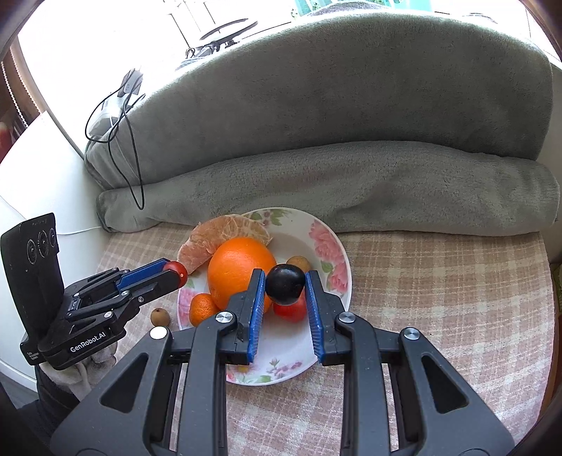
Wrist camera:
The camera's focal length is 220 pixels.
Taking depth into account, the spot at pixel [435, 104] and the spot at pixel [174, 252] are 15.0 in apart.
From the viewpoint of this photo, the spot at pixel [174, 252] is 12.1 in away.
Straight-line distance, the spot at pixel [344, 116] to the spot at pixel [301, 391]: 9.8 in.
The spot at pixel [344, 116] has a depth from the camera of 6.9 in.
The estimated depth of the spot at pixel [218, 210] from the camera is 10.6 in.
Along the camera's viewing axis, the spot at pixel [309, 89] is 6.4 in out.
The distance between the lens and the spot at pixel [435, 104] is 5.1 in.
